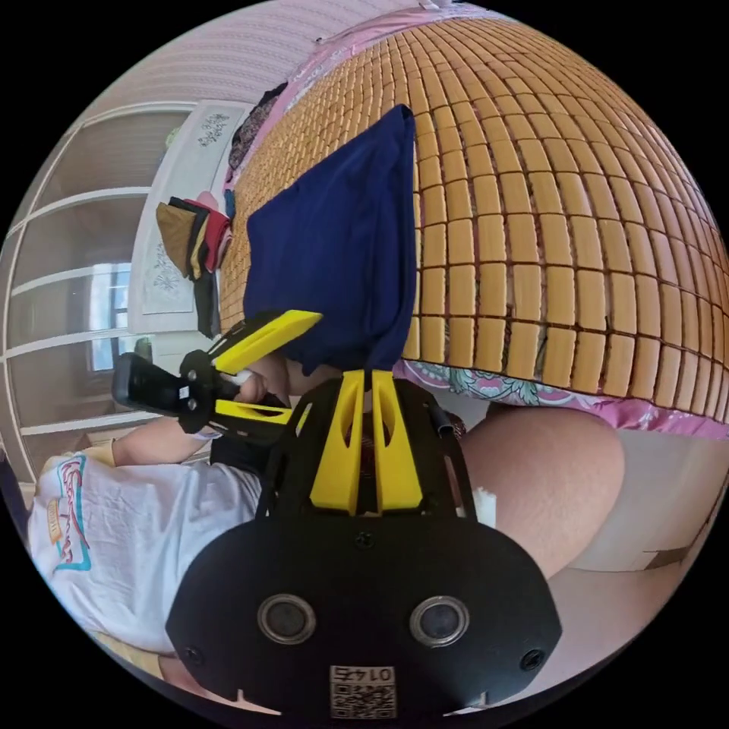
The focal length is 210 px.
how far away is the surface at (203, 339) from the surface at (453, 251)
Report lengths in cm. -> 165.8 centimeters
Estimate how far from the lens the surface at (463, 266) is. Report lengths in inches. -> 6.3 inches
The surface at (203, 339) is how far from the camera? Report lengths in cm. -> 126.1 centimeters
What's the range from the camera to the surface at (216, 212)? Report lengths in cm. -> 64.9 centimeters
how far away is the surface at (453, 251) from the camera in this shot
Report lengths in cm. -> 16.2 centimeters
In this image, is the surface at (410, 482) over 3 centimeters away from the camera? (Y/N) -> Y
